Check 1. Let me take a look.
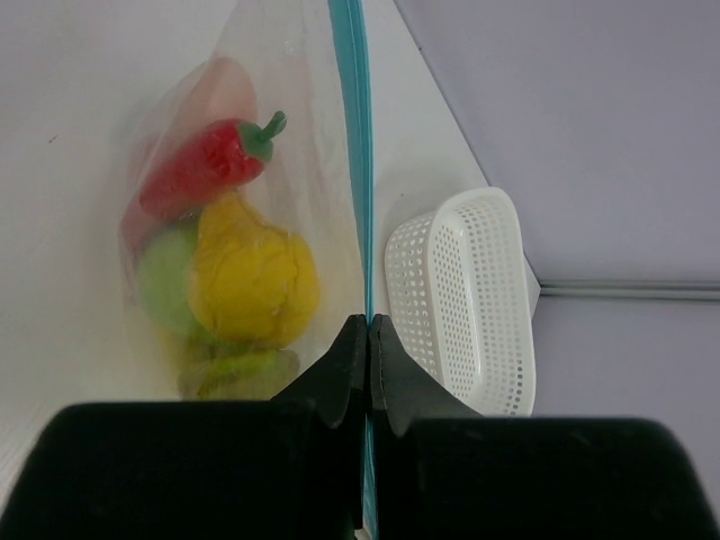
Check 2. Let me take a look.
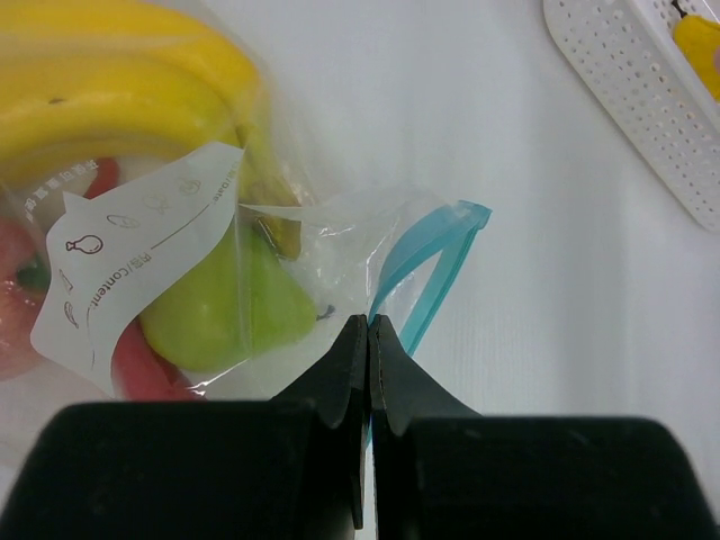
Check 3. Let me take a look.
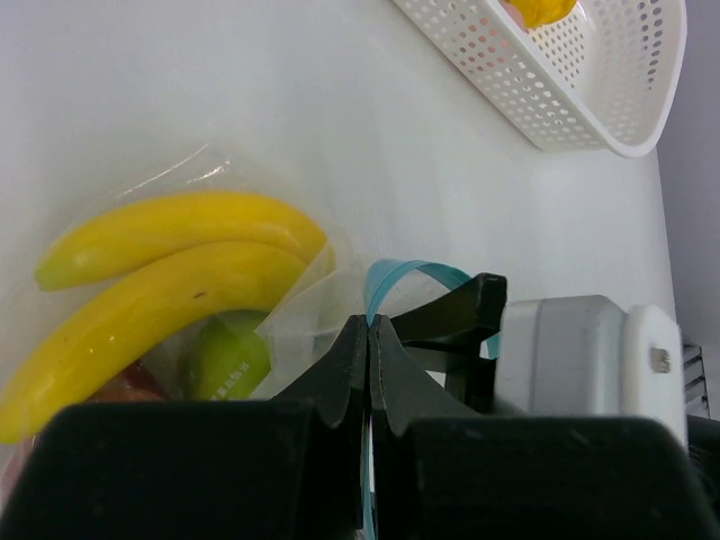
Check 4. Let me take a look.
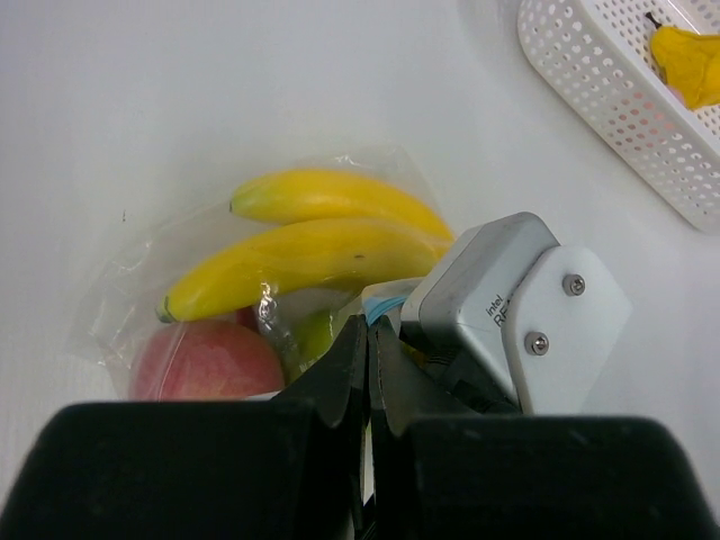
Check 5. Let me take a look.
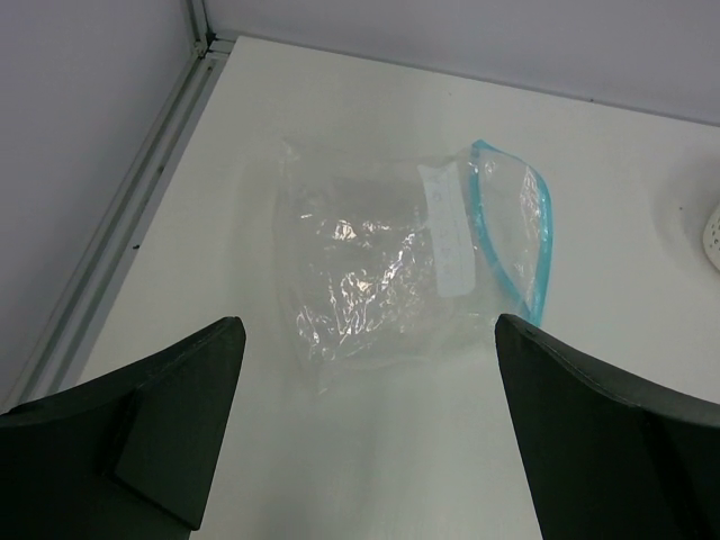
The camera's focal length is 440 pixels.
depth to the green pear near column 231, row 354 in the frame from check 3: 22.7 cm.
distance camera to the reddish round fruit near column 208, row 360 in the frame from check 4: 20.6 cm.
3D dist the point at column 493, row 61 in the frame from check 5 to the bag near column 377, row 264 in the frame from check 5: 40.3 cm.
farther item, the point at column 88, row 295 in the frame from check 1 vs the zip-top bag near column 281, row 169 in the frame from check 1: The zip-top bag near column 281, row 169 in the frame from check 1.
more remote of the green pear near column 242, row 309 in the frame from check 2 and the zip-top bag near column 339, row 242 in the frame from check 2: The zip-top bag.
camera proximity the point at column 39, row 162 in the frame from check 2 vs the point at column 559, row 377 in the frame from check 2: The point at column 39, row 162 in the frame from check 2.
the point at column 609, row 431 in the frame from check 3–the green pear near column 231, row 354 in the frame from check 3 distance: 21.6 cm.
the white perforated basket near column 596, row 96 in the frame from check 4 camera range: 35.1 cm.
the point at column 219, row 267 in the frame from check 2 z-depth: 21.0 cm.
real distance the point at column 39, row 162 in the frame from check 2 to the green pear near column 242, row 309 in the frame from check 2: 10.8 cm.
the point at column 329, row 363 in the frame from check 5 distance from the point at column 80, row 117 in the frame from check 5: 36.1 cm.
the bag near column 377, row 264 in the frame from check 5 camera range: 48.2 cm.
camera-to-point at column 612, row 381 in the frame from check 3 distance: 8.6 cm.
